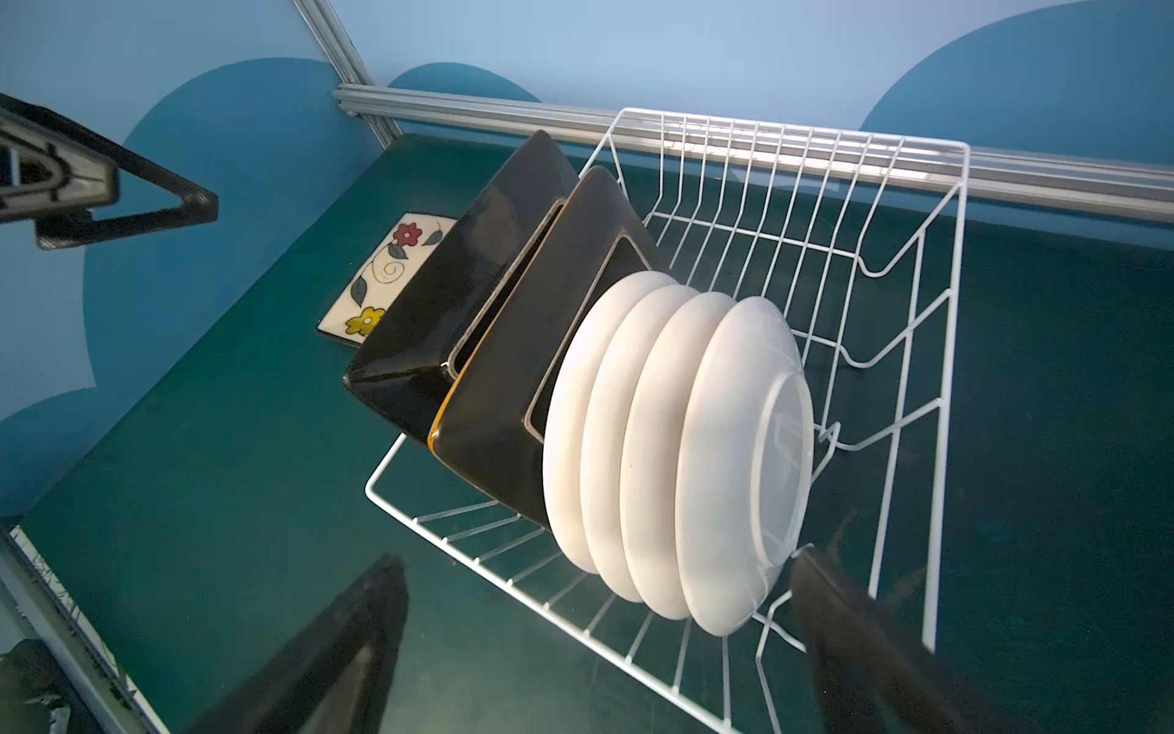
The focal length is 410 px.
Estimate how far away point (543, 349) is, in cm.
22.7
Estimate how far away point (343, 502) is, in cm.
41.2
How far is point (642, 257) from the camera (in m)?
0.290
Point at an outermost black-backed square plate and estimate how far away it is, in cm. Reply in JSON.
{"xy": [409, 360], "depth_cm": 22.8}
